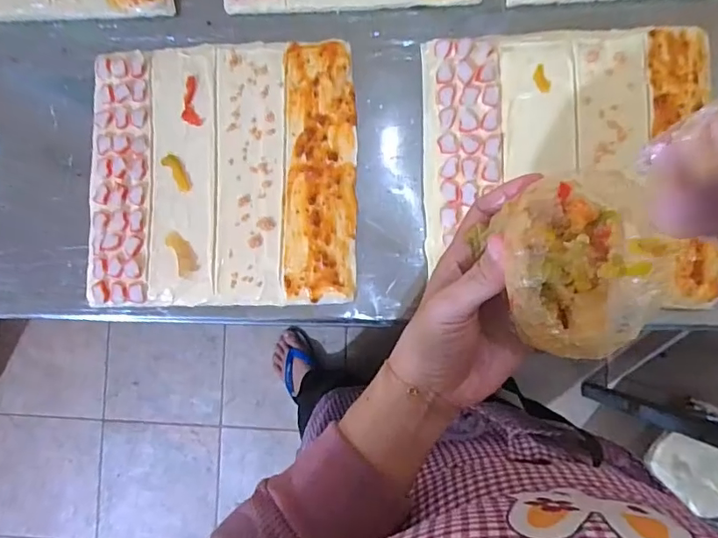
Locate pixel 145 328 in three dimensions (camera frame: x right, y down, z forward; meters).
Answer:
(-0.544, 0.151, 1.274)

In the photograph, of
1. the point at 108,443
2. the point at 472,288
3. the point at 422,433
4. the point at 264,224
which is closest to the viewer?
the point at 472,288

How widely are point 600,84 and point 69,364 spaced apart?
129.6cm

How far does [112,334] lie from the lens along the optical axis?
127.2 cm

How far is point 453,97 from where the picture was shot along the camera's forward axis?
0.479 m

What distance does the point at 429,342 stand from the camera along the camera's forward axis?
0.296 metres

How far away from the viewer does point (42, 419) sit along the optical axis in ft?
4.194

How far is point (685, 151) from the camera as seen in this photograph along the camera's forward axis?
7.49 inches

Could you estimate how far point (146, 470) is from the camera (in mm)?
1271

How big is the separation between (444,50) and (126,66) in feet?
0.995

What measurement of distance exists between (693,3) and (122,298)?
606 mm

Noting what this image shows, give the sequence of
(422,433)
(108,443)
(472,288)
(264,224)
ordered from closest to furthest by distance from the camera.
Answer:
(472,288) → (422,433) → (264,224) → (108,443)

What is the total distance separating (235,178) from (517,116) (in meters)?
0.266

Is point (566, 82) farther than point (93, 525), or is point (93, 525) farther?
point (93, 525)

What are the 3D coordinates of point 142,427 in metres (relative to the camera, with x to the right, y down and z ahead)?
(-0.543, 0.396, 1.251)

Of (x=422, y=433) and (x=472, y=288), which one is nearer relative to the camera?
(x=472, y=288)

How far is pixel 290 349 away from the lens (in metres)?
1.227

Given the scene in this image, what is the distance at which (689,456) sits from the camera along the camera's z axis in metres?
0.973

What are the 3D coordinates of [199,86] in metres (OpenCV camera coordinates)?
(-0.155, -0.177, 0.489)

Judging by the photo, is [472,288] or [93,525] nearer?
[472,288]

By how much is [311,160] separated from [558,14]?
0.281 metres

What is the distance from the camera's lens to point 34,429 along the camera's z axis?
129.9cm

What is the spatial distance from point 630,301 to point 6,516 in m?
1.691
